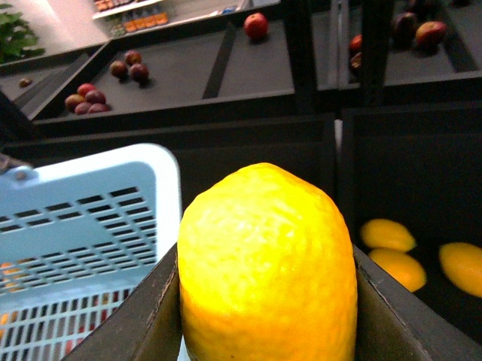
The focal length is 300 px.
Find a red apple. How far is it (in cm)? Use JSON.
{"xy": [257, 24], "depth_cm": 114.9}
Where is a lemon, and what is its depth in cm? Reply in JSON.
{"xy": [267, 263], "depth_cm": 6.8}
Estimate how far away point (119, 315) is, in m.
0.065
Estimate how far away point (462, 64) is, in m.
0.763
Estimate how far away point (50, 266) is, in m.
0.336
